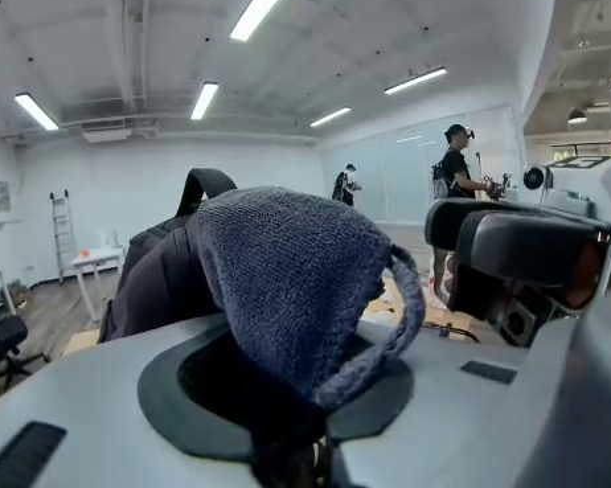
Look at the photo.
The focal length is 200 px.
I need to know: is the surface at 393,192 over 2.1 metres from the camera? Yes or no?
yes
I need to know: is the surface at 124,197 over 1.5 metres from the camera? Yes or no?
yes
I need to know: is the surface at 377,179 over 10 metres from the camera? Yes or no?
no
